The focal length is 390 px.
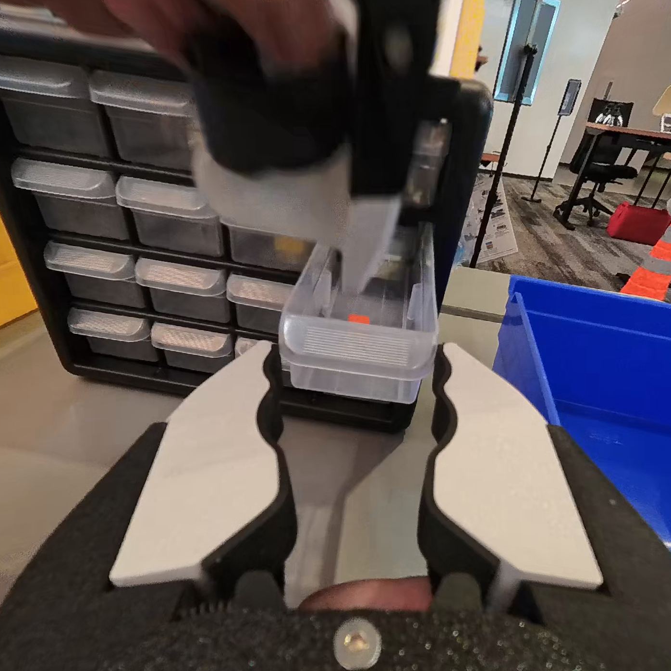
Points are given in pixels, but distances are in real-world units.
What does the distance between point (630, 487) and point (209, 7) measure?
0.338m

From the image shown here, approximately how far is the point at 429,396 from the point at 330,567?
0.173 metres

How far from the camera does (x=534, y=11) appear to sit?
4.600ft

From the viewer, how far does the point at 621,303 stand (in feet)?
0.953

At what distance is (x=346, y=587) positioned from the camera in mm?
116

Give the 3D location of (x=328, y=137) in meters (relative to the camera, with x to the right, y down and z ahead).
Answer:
(-0.001, -0.048, 0.103)

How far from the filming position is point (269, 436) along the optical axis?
98 millimetres

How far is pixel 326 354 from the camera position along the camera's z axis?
0.436ft

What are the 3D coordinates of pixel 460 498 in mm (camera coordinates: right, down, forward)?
(24, 31, 68)

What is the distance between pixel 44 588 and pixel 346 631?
46mm

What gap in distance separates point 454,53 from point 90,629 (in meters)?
0.477

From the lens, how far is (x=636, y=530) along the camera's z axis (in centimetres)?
6.0

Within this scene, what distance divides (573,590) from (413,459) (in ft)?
0.718

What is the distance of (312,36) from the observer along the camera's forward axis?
91mm

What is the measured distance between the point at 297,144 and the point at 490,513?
0.095 m

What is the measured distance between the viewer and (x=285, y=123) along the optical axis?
10.0 centimetres

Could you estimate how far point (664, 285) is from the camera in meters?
1.526

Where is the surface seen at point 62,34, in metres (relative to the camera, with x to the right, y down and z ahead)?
(-0.120, -0.132, 0.198)
